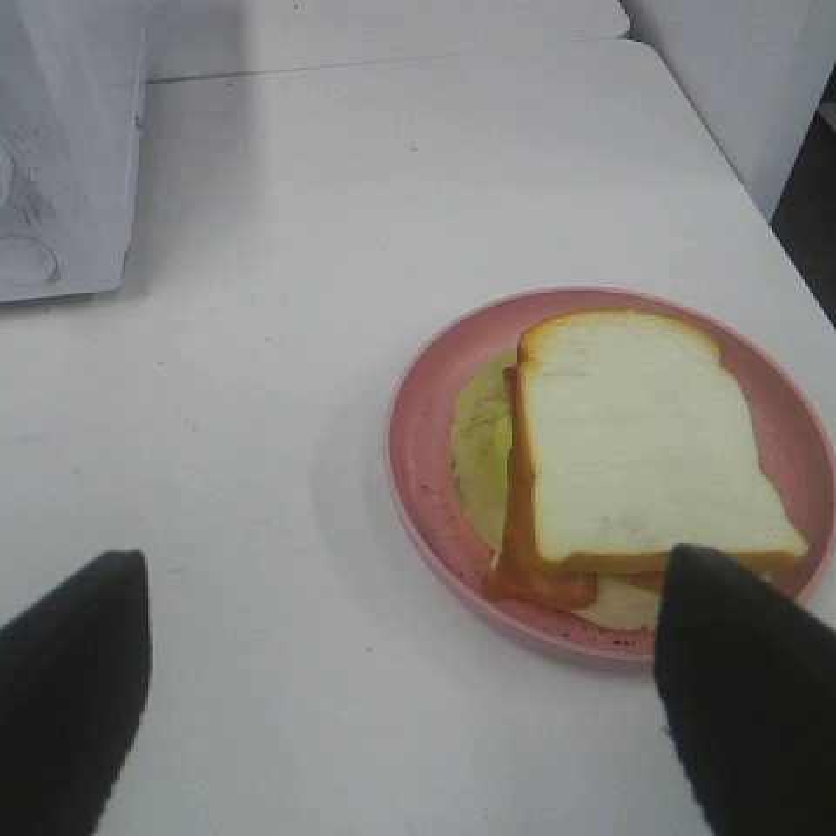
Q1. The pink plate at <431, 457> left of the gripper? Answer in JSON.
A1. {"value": false}

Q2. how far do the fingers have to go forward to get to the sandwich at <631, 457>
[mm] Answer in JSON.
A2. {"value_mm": 240}

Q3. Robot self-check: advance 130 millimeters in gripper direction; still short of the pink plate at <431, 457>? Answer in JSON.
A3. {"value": true}

